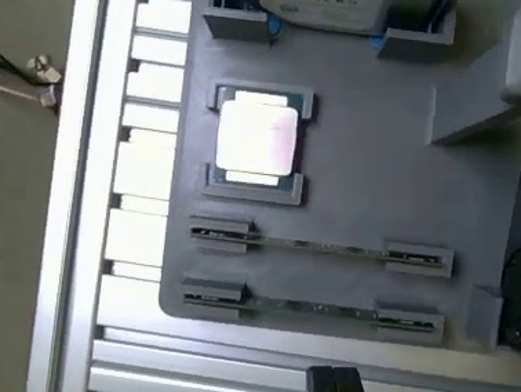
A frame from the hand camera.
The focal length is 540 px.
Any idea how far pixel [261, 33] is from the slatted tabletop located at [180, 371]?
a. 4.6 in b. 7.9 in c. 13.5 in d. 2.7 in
b
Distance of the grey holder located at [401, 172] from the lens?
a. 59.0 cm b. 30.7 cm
b
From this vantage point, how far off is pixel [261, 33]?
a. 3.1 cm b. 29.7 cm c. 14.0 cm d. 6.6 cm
b
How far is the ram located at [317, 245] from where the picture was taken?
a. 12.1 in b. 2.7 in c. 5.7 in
a
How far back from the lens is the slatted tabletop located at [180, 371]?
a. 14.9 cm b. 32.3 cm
b
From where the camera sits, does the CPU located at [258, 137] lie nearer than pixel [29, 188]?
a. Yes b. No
a
